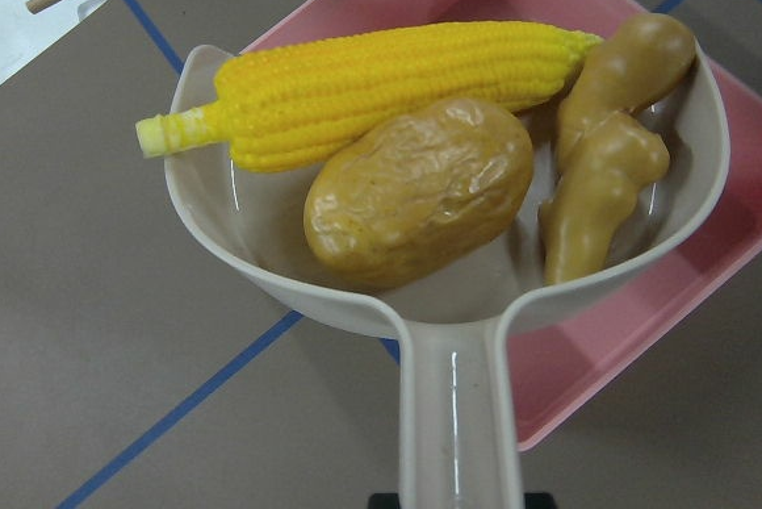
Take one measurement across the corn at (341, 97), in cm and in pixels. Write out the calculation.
Real size ≈ 16.4 cm
Endpoints: (137, 133), (583, 56)
Size in pixels = √((583 - 137)² + (133 - 56)²) = 453 px
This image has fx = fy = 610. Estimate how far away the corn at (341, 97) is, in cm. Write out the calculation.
Distance = focal length · real size / size in pixels = 610 · 16.4 / 453 = 22.1 cm
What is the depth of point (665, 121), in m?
0.241
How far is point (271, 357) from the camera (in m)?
0.458
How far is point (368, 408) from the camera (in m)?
0.431
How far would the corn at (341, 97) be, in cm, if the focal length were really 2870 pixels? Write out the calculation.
Distance = focal length · real size / size in pixels = 2870 · 16.4 / 453 = 103.9 cm
